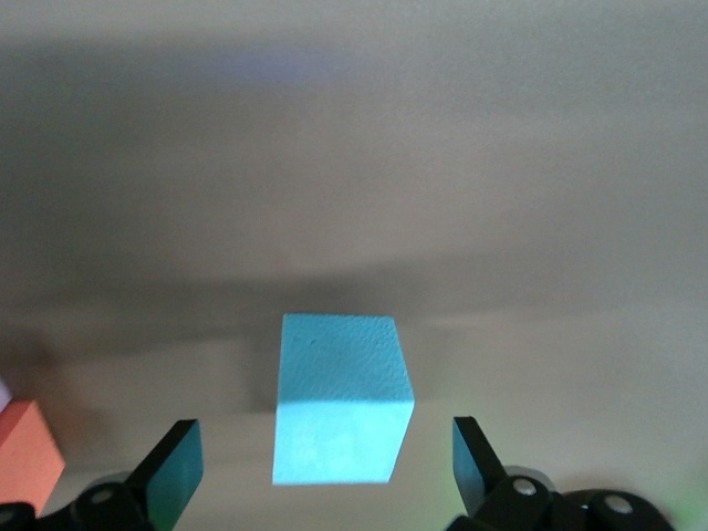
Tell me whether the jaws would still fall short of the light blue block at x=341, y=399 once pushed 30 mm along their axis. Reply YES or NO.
NO

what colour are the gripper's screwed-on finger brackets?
Black

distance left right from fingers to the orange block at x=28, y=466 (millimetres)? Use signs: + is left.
169

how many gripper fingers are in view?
Two

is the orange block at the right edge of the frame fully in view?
No, the orange block is at the left edge of the frame, and it's partly cut off.

